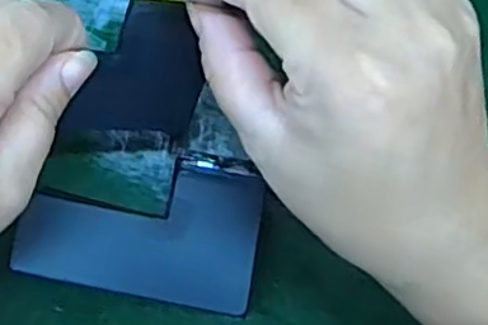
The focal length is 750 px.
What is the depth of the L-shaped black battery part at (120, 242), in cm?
30.3
